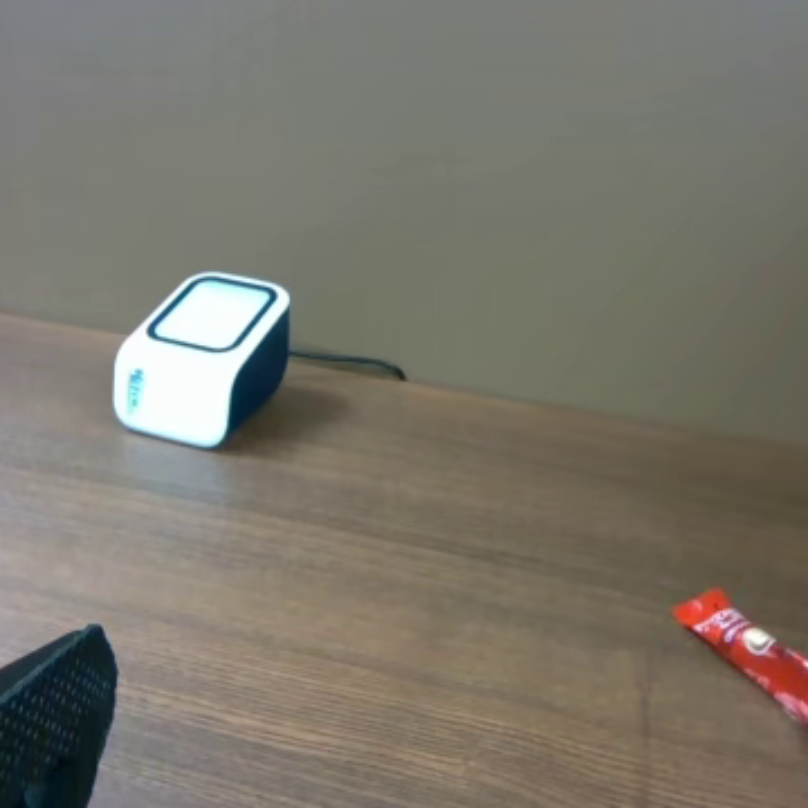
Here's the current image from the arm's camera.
[INFO] sideways move to the small white barcode scanner (centimeters): 17.7 left
